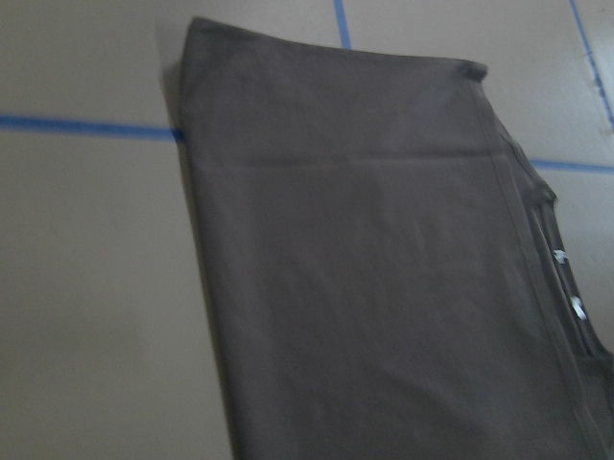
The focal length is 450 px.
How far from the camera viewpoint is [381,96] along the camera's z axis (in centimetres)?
40.2

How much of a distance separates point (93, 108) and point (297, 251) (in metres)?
0.17

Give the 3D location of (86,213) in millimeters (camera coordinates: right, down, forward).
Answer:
(-133, -12, 269)

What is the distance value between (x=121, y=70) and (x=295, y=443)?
27.3 centimetres

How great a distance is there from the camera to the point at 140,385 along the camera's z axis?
9.98 inches

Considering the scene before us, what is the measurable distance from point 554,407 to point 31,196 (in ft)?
1.38

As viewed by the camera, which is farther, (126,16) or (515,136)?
(515,136)

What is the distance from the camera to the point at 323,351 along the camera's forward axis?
12.01 inches

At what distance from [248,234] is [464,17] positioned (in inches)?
14.64

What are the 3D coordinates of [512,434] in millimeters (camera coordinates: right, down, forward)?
(161, 159, 349)

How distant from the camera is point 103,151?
0.28 meters

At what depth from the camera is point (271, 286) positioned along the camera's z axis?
0.992 ft

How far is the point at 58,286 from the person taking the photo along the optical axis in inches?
9.91

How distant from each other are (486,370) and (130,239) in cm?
28.6

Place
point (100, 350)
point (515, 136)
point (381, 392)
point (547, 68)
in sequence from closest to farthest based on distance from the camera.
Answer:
point (100, 350), point (381, 392), point (515, 136), point (547, 68)

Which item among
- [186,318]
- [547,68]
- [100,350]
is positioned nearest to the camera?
[100,350]

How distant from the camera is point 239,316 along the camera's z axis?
11.28 inches

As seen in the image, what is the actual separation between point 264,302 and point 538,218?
30.0 cm

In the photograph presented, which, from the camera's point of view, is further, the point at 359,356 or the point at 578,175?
the point at 578,175

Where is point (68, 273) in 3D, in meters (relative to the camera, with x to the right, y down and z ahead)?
(-0.137, 0.024, 0.256)

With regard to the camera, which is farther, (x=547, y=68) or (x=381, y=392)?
(x=547, y=68)

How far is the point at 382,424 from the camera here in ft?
1.01

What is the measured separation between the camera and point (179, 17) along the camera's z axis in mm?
339
